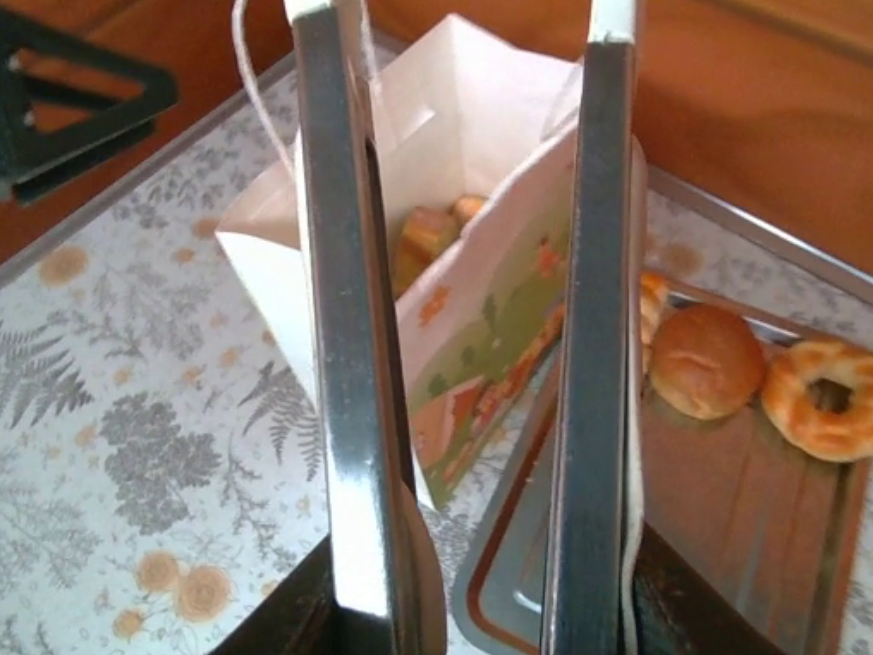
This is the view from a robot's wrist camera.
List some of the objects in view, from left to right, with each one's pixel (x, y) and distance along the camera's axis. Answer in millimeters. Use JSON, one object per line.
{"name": "white paper gift bag", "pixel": [463, 110], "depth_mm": 459}
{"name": "round bread bun", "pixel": [707, 363], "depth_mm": 525}

